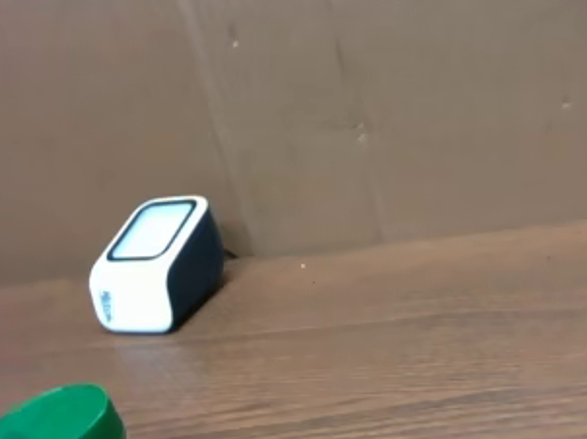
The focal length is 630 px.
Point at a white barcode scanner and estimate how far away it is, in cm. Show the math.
Location: (154, 276)
Endpoints: (94, 265), (222, 265)
Size in pixels = 222 - 94 = 128 px
Physical size: about 11.6 cm
Distance = focal length * physical size / size in pixels = 630 * 11.6 / 128 = 57.1 cm
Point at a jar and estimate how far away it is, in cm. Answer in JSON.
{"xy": [65, 428], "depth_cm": 31.3}
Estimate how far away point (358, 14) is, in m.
0.57
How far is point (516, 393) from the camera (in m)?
0.40
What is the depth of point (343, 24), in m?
0.57
